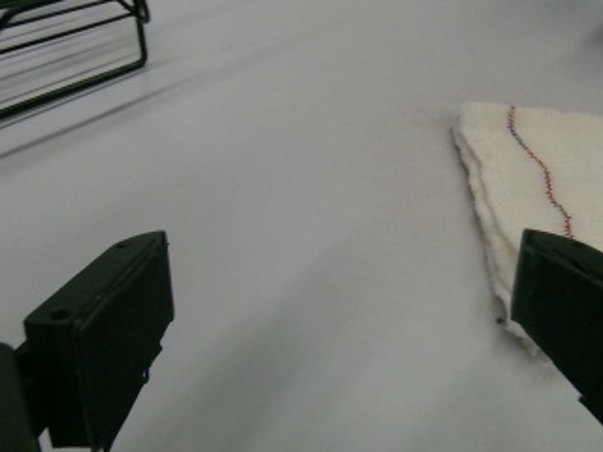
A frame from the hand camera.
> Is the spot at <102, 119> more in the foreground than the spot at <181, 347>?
no
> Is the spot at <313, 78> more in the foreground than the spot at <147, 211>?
no
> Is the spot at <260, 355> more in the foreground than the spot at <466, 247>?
yes
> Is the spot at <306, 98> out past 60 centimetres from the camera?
no
